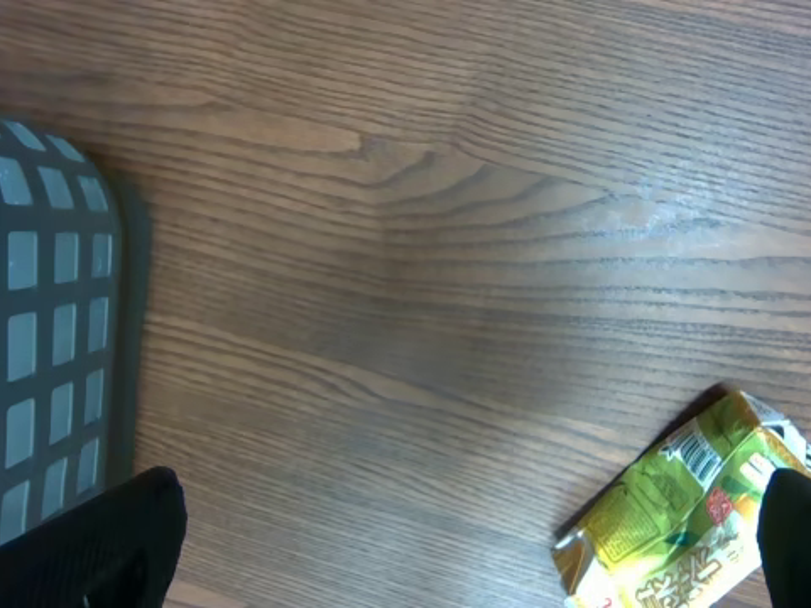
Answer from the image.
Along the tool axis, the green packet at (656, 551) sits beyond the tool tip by 0.109 m.
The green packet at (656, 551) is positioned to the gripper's right.
